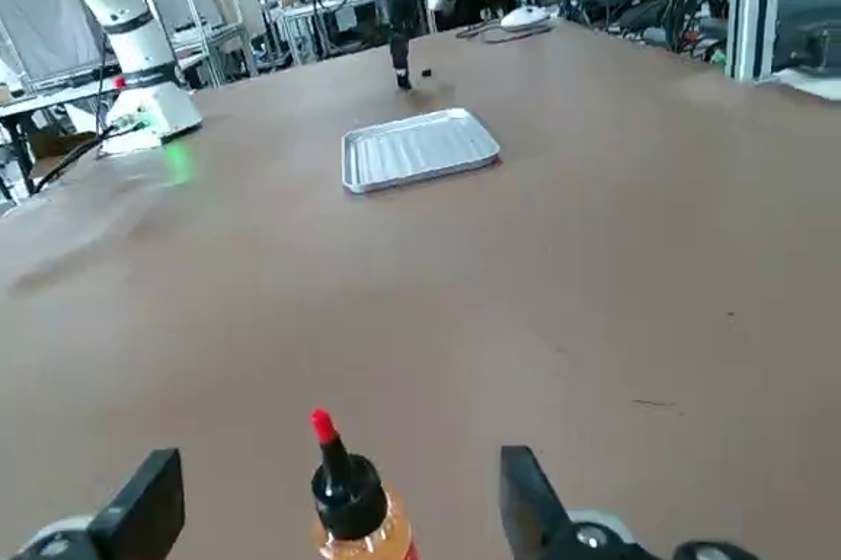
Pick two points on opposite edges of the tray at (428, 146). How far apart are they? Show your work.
True span ≈ 20.0 cm
Edge pixels: (342, 164), (487, 133)
Span in the image = sqrt((487 - 342)^2 + (164 - 133)^2) = 148 px
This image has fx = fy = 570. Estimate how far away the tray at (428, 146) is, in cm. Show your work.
Distance = focal length * true span / span in the image = 570 * 20.0 / 148 = 77.0 cm
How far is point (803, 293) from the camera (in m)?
0.363
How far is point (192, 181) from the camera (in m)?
0.903
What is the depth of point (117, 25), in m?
1.124
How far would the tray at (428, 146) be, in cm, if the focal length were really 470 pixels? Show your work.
Distance = focal length * true span / span in the image = 470 * 20.0 / 148 = 63.5 cm
